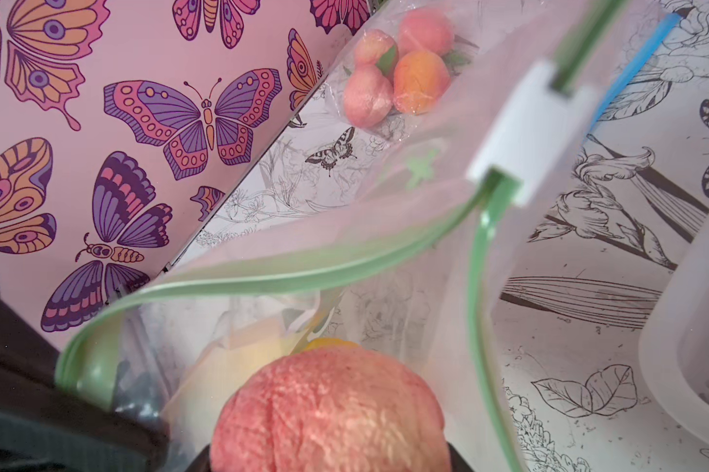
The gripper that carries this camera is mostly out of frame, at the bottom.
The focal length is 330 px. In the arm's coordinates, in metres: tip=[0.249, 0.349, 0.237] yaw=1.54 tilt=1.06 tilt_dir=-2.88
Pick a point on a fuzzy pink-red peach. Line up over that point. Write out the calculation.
Fuzzy pink-red peach: at (331, 456)
Spot straight below the gripper: (329, 464)
Gap right in the image ≈ 0.014 m
Gap up in the image ≈ 0.000 m
Image right, in the arm's axes = (cos(yaw), sin(yaw)) = (cos(1.54), sin(1.54)) = (0.031, 1.000)
Image up, in the arm's axes = (-sin(yaw), cos(yaw)) = (-1.000, 0.031)
Move = gap right · image right + gap up · image up = 0.014 · (0.031, 1.000) + 0.000 · (-1.000, 0.031) = (0.000, 0.014) m
Goal = tip + move = (0.249, 0.349) + (0.000, 0.014) = (0.249, 0.363) m
Length of the move = √(0.000² + 0.014²) = 0.014 m
Lined up before the move (within 0.02 m)? 0.014 < 0.02, so yes
